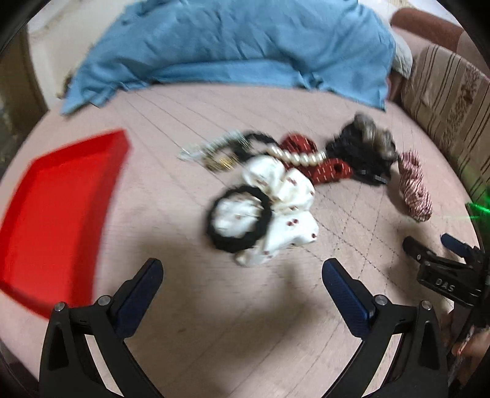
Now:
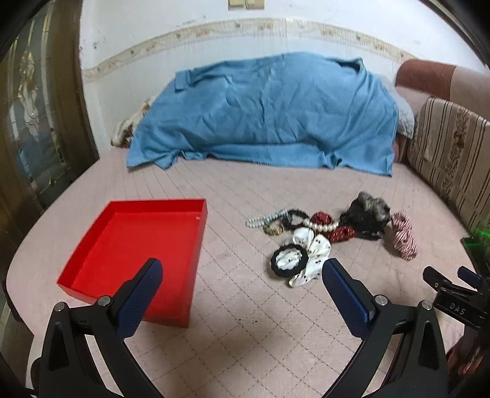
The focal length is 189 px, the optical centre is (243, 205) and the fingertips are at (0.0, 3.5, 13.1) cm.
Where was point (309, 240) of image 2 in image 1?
[276, 178]
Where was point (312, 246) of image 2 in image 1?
[281, 191]
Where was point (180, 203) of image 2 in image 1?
[95, 140]
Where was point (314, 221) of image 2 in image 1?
[285, 146]
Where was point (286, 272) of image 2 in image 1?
[231, 243]
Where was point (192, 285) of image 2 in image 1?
[94, 259]
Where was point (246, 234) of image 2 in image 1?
[176, 171]
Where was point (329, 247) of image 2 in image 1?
[312, 193]
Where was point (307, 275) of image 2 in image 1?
[271, 250]
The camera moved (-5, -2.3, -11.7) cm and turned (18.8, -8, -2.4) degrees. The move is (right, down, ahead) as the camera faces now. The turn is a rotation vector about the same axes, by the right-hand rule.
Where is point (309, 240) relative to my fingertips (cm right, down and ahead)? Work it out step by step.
In image 1: (276, 178)
Lens distortion: small
Without the rotation = (276, 178) rotated by (-18.8, 8, 2.4) degrees = (305, 243)
Disparity in x = 305 - 309 = -4 px, too small to triangulate
Estimated depth ≈ 25.9 cm
Right of the camera ≈ 9.7 cm
Down from the camera ≈ 5.0 cm
From the fingertips = (right, down, depth) - fingertips = (9.7, 5.0, 25.9) - (0.0, 3.5, 13.1) = (9.7, 1.5, 12.8) cm
Is that point where the fingertips would close? no
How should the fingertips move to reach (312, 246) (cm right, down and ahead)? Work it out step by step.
In image 1: (281, 191)
Lens distortion: too large to triangulate
Estimated depth ≈ 25.6 cm
Right of the camera ≈ 10.0 cm
Down from the camera ≈ 6.0 cm
From the fingertips = (right, down, depth) - fingertips = (10.0, 6.0, 25.6) - (0.0, 3.5, 13.1) = (10.0, 2.5, 12.5) cm
Is that point where the fingertips would close? no
